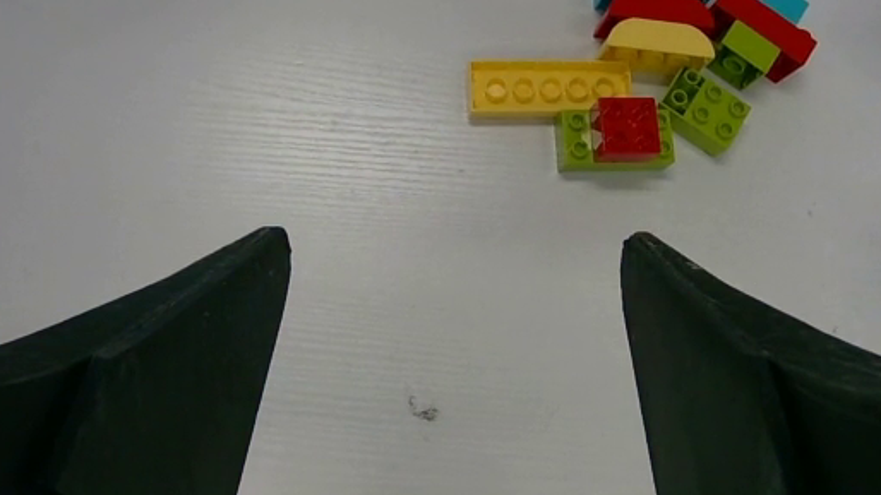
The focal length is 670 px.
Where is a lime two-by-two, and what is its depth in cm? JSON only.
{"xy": [705, 110], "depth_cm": 37.8}
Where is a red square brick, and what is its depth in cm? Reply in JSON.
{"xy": [628, 127], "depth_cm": 35.1}
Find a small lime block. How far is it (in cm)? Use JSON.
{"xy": [748, 48], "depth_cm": 38.0}
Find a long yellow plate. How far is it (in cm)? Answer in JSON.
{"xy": [549, 84], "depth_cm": 38.4}
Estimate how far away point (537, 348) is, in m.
0.36
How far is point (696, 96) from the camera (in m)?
0.38
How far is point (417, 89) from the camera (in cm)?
38.5
